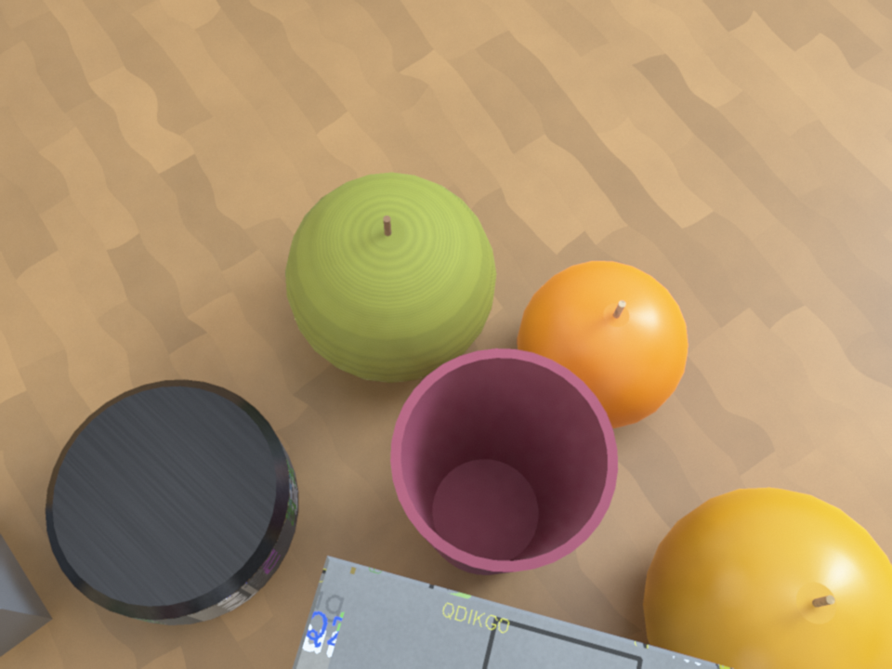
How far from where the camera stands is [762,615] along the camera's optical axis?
0.270 metres

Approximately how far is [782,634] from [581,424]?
84 millimetres

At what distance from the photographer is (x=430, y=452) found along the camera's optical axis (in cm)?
31.6

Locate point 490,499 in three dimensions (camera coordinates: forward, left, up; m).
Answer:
(0.351, -0.017, -0.063)

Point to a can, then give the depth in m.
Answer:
(172,503), 0.317 m

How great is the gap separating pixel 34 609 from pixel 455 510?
0.154 meters

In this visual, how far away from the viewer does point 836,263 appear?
0.396 m

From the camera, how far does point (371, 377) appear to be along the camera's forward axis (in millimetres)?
337

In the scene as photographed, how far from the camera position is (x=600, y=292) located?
325 mm

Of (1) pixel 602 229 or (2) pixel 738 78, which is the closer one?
(1) pixel 602 229

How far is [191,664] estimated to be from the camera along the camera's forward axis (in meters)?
0.331

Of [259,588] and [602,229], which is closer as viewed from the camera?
[259,588]

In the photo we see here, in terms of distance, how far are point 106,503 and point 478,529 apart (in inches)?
5.29

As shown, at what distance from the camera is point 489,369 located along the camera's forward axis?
0.933ft

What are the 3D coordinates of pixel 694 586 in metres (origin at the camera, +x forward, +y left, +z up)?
(0.283, -0.077, -0.078)

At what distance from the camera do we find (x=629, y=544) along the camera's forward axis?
0.350 m

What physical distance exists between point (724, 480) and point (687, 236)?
0.354ft

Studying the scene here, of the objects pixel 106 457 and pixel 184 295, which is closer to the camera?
pixel 106 457
